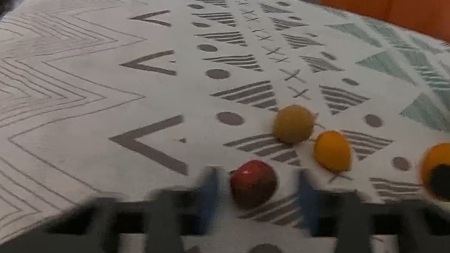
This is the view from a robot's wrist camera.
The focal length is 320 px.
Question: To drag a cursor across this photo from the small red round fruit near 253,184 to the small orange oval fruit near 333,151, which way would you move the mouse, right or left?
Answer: right

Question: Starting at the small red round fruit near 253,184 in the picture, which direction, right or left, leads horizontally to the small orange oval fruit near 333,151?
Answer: right

